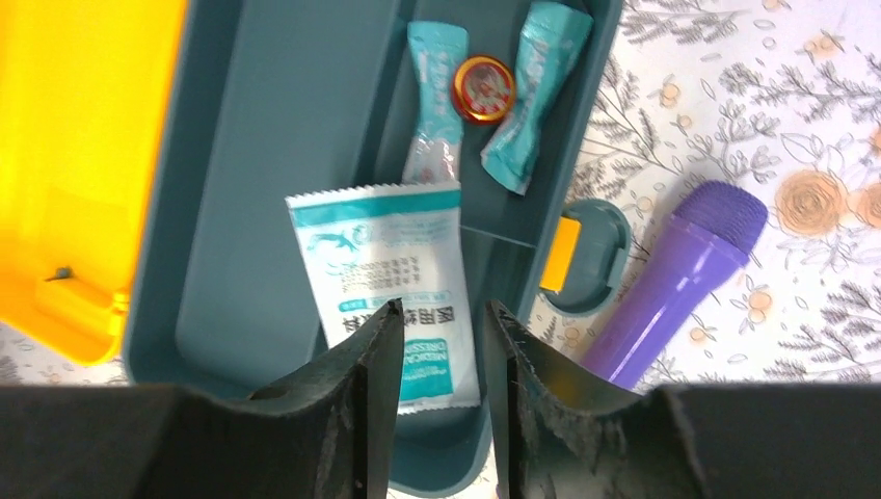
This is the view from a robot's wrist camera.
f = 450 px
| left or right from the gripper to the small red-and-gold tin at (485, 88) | right |
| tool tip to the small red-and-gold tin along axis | 0.08 meters |
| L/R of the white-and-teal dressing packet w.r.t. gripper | left |
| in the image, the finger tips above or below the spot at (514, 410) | above |
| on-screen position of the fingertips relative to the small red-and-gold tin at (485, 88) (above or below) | below |
